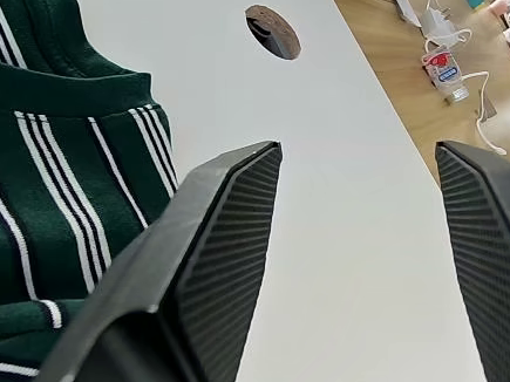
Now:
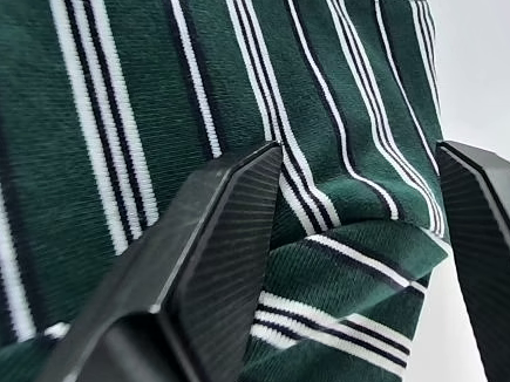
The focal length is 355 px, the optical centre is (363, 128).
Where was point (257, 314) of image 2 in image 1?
out of view
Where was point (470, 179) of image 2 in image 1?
on the gripper
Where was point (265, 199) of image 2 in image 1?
on the gripper
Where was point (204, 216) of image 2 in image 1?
on the gripper
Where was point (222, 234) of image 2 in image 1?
on the gripper
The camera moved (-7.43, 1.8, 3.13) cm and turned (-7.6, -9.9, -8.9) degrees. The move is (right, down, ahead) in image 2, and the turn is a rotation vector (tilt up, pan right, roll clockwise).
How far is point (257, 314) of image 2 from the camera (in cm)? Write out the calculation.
In image 1: out of view, so can't triangulate
Depth ~ 7.9 cm
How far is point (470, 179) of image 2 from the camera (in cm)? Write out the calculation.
In image 1: it moves with the camera, so can't triangulate
Depth ~ 7.3 cm
